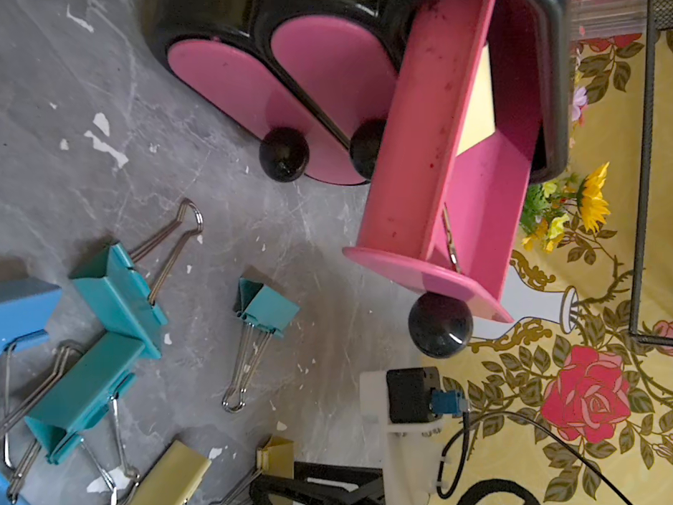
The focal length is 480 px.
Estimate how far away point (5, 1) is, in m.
0.18
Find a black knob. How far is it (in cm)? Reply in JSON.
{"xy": [441, 318], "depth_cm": 22.0}
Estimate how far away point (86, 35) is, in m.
0.21
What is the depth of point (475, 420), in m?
0.74
